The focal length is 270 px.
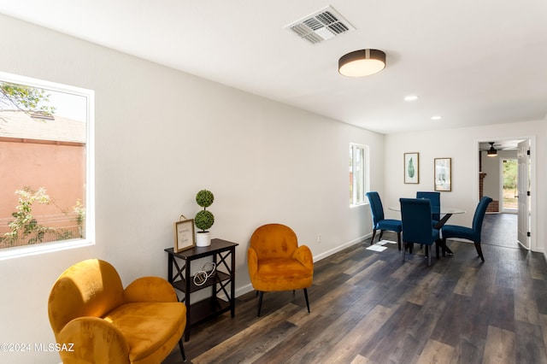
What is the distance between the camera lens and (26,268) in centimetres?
182

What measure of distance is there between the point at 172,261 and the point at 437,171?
231 inches

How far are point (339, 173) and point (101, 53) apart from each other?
4002 mm

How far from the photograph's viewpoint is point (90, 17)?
1.78 metres

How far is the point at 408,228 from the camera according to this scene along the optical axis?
4445 mm

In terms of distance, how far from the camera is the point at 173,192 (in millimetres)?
2600

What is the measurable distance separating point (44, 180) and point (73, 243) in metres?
0.51

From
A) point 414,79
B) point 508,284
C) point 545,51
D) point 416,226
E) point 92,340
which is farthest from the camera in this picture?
point 416,226

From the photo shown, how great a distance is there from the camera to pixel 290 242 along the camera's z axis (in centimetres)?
332

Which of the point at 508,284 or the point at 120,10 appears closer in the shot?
the point at 120,10

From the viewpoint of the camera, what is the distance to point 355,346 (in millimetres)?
2242

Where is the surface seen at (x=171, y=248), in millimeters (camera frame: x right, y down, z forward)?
(-955, 619, 2539)

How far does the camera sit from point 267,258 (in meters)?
3.24

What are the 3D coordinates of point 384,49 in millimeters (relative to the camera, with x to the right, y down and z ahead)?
(909, -1085, 2232)

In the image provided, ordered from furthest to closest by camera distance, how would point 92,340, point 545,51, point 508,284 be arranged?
point 508,284 > point 545,51 > point 92,340

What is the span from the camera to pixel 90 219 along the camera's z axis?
85.1 inches

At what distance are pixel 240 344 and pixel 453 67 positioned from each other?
3.15 metres

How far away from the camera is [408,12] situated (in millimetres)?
1721

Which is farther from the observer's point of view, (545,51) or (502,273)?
(502,273)

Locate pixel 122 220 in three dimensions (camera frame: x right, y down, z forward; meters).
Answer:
(-1.26, 0.32, 2.27)

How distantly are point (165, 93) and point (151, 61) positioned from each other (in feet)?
0.95

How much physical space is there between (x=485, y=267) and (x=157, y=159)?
189 inches

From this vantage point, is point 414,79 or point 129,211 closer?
point 129,211
